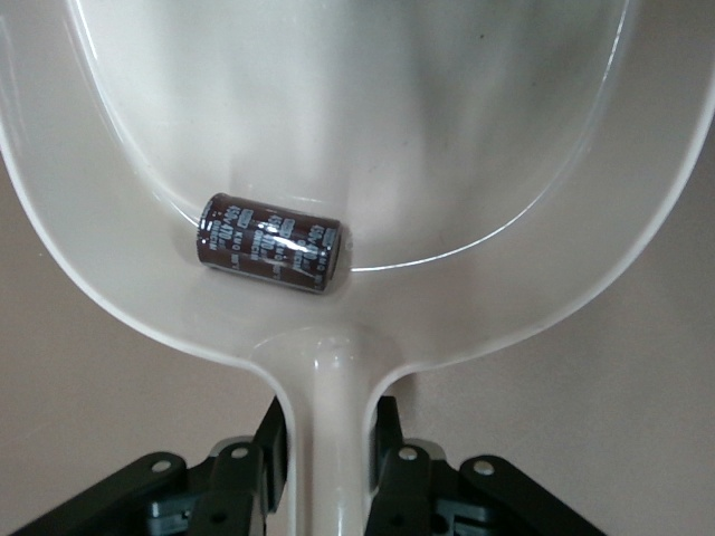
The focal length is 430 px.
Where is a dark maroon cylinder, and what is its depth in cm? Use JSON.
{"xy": [276, 245], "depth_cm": 17.1}
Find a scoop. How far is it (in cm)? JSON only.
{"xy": [503, 150], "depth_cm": 17.0}
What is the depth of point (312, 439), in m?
0.14
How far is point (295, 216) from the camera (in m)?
0.17
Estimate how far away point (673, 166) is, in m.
0.13
